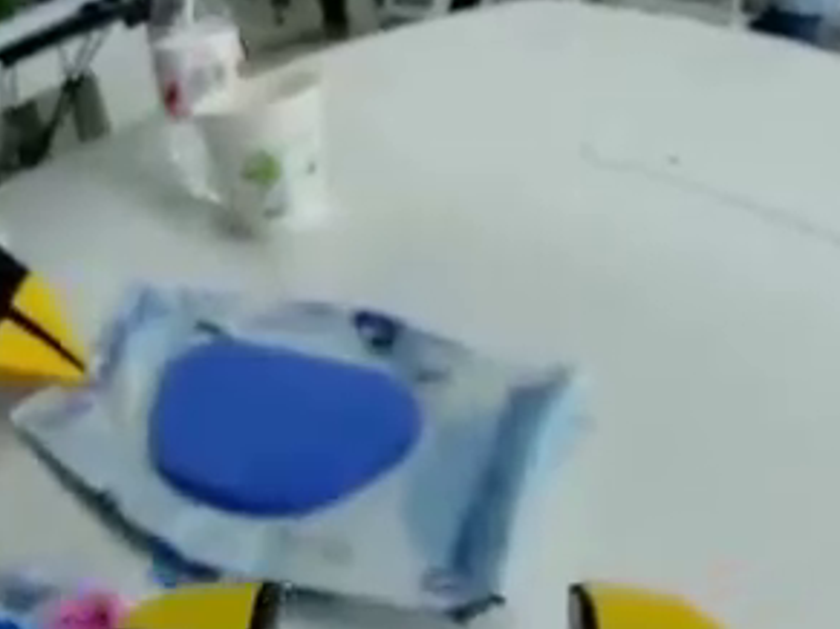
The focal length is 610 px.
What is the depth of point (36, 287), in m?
0.233
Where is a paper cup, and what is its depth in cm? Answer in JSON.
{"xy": [264, 125], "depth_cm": 30.0}
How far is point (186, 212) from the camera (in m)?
0.388
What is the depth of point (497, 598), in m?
0.147
